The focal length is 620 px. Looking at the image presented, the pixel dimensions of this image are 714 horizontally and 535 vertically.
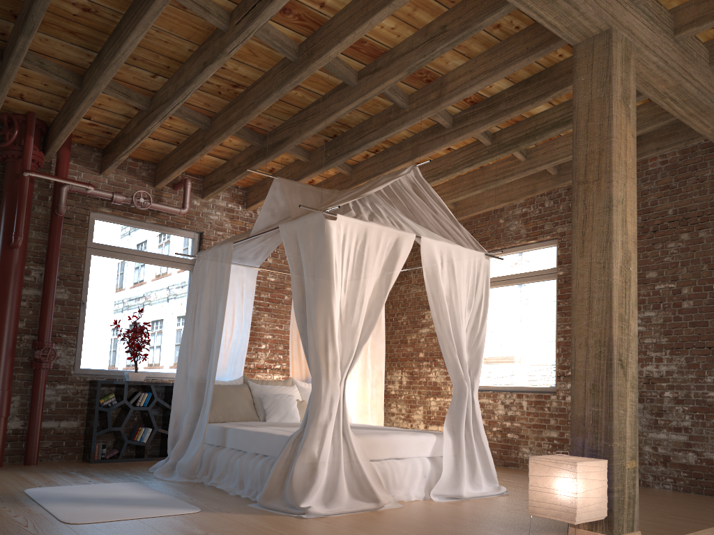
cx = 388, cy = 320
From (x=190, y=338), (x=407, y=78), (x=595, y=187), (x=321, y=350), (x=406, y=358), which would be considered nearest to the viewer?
(x=595, y=187)

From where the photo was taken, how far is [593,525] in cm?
355

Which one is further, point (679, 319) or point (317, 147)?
point (317, 147)

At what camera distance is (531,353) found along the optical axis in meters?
7.30

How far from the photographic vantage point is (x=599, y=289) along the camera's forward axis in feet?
12.1

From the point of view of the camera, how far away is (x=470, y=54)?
498cm

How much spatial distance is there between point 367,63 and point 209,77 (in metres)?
1.28

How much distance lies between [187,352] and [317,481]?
7.83ft

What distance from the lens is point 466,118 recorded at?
583 centimetres

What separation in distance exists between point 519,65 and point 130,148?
384 centimetres

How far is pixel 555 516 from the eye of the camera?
3.32 m

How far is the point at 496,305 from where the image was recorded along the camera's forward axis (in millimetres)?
7782

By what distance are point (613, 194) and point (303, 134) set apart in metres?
3.20

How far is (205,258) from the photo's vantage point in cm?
586

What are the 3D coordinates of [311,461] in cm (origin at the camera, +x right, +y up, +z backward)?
(-51, -95, -415)

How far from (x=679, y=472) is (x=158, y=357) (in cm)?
566

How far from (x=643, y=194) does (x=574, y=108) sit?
9.14 feet

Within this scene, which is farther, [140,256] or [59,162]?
[140,256]

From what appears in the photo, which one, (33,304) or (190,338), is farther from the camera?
(33,304)

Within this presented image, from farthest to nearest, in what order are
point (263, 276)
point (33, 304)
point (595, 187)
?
point (263, 276), point (33, 304), point (595, 187)

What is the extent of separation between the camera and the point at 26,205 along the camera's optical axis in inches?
237

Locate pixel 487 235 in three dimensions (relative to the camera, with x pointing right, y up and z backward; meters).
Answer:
(1.28, 1.09, -7.90)

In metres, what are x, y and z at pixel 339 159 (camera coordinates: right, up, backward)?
(-0.50, 1.67, -6.37)
